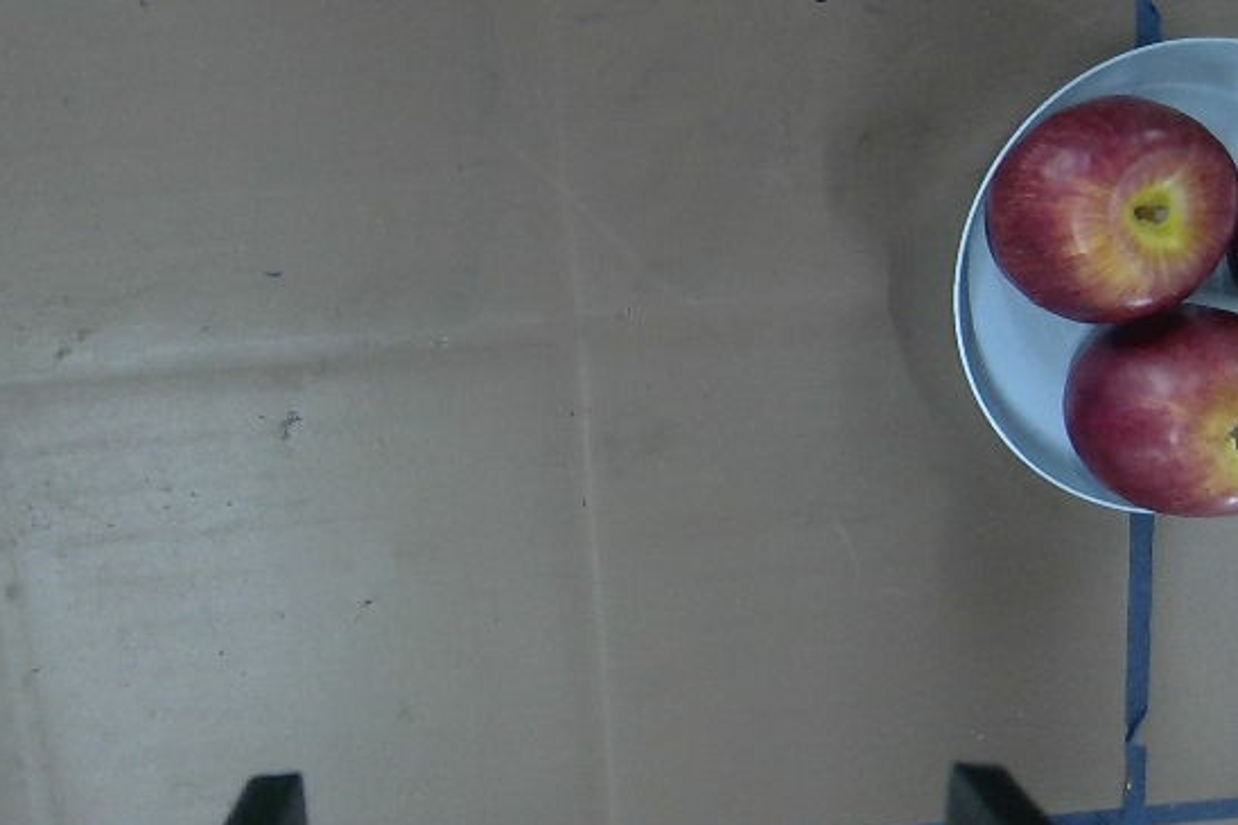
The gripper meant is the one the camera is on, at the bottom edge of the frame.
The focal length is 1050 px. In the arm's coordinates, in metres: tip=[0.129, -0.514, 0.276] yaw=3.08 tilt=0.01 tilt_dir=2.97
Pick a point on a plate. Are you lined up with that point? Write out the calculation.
Plate: pixel (1001, 362)
Spot straight below the gripper: (567, 488)
Gap right in the image ~ 0.175 m
Gap up in the image ~ 0.050 m
Image right, in the arm's axes = (cos(yaw), sin(yaw)) = (cos(3.08), sin(3.08)) = (-0.998, 0.062)
Image up, in the arm's axes = (-sin(yaw), cos(yaw)) = (-0.062, -0.998)
Move = gap right * image right + gap up * image up = 0.175 * (-0.998, 0.062) + 0.050 * (-0.062, -0.998) = (-0.178, -0.039) m
Goal = tip + move = (0.129, -0.514) + (-0.178, -0.039) = (-0.049, -0.553) m
Distance to move = sqrt((-0.178)**2 + (-0.039)**2) = 0.182 m
Lined up (within 0.02 m)? 0.182 >= 0.02, so no
